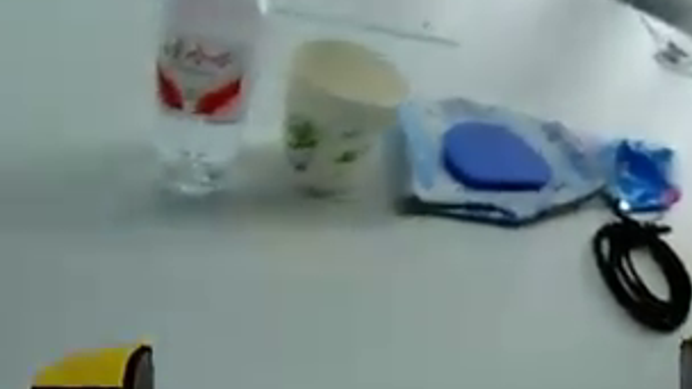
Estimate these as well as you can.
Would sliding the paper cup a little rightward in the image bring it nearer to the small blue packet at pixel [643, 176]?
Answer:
Yes
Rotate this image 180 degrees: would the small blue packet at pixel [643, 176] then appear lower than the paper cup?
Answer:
No
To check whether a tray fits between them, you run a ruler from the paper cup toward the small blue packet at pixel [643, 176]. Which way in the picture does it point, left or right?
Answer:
Right
